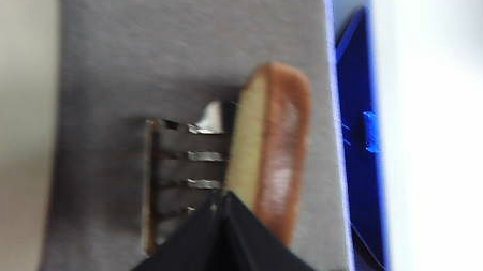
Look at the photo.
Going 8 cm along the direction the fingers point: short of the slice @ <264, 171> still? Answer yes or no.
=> No
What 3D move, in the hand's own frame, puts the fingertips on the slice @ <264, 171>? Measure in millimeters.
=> 17 mm to the right, 21 mm down and 61 mm forward
